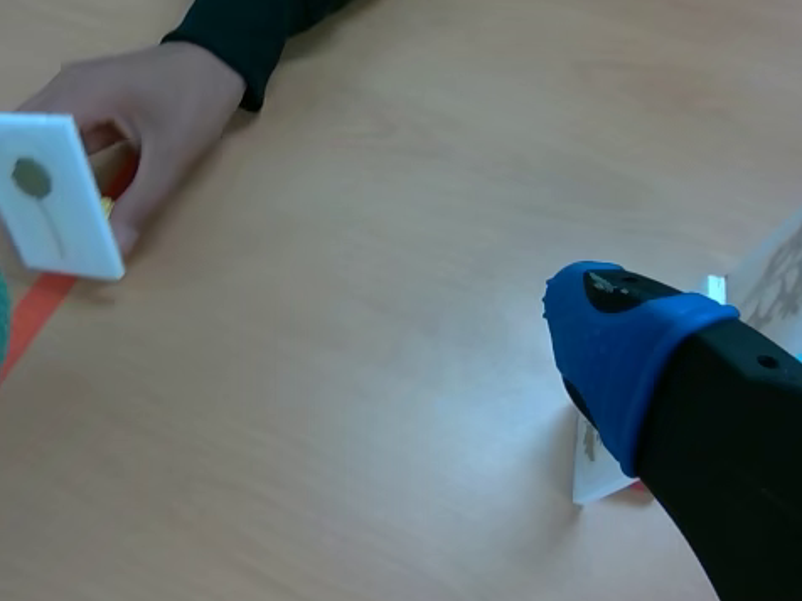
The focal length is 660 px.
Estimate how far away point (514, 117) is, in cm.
42.2
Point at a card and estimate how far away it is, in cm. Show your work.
Pixel: (32, 162)
Opposite edges: (12, 113), (77, 276)
Size in pixels = √((77 − 12)² + (276 − 113)²) = 175 px
Physical size ≈ 8.7 cm
Distance = focal length × physical size ÷ size in pixels = 660 × 8.7 ÷ 175 = 32.8 cm
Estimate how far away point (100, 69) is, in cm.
33.9
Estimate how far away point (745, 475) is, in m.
0.075
